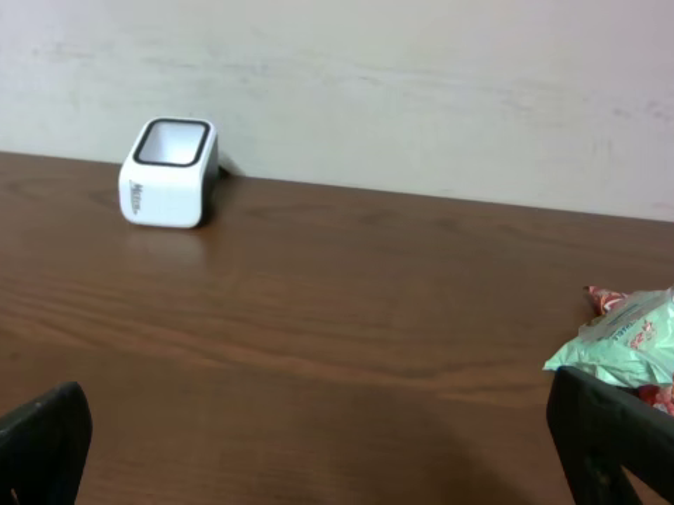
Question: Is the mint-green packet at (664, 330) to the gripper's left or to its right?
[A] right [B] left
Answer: [A] right

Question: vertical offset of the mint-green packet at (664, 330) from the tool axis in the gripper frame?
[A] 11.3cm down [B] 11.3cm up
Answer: [A] 11.3cm down

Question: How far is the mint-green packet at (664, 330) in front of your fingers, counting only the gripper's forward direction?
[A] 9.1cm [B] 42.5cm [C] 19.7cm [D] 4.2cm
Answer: [C] 19.7cm

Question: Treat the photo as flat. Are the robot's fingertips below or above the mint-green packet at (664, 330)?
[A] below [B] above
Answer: [A] below

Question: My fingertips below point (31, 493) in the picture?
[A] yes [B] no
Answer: [B] no

